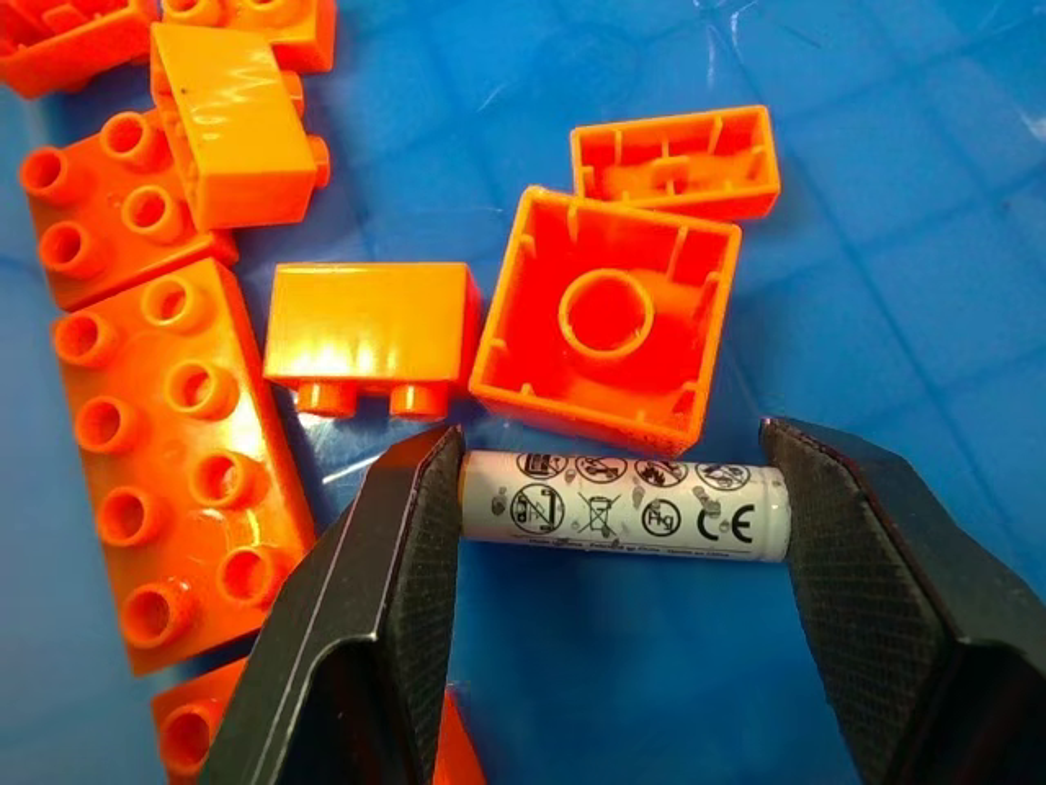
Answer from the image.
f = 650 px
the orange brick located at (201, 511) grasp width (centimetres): 3.1
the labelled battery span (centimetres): 4.8
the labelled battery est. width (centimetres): 1.4
